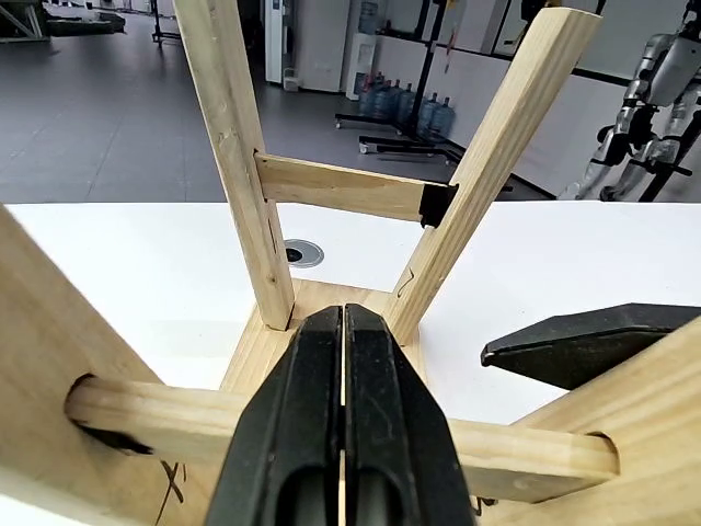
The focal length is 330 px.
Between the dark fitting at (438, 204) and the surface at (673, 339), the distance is 0.145 m.
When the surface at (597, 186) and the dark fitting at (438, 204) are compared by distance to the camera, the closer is the dark fitting at (438, 204).
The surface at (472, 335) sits 0.318 m from the camera.
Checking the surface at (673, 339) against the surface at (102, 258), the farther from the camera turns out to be the surface at (102, 258).
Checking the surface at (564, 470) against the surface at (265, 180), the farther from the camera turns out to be the surface at (265, 180).
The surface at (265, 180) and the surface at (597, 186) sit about 2.139 m from each other.
